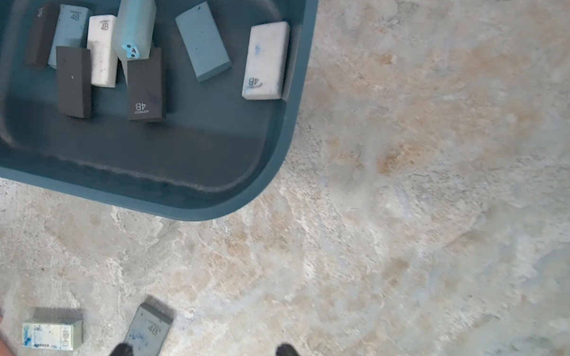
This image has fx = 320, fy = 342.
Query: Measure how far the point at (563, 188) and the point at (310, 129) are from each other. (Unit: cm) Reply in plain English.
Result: In the real scene, the point at (563, 188) and the point at (310, 129) are separated by 14 centimeters, point to point.
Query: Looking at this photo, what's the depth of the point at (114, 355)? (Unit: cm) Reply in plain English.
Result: The distance between the lens and the point at (114, 355) is 8 centimeters.
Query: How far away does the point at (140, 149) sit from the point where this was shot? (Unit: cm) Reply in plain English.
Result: The point at (140, 149) appears at a camera distance of 21 centimeters.
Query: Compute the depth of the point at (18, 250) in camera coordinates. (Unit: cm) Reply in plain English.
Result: From the lens, the point at (18, 250) is about 21 centimeters away.
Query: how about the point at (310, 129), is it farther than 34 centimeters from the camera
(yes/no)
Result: No
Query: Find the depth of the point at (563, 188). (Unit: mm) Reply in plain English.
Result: The point at (563, 188) lies at roughly 225 millimeters from the camera.
